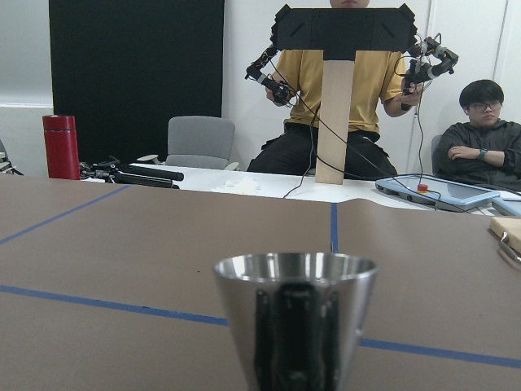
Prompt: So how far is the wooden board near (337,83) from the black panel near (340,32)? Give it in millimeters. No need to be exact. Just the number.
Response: 146

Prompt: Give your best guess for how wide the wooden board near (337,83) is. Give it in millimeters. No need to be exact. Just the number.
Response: 85

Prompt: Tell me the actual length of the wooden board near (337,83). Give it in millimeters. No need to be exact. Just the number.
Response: 388

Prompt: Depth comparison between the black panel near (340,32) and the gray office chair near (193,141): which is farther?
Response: gray office chair

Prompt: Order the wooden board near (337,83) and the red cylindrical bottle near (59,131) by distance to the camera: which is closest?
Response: red cylindrical bottle

